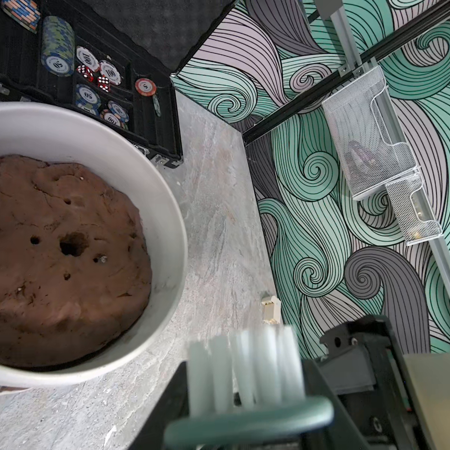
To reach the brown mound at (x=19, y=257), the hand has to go left.
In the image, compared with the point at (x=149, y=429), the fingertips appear higher.
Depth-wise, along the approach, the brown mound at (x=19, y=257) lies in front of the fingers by 11 cm.
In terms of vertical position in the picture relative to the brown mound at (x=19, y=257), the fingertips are further down.
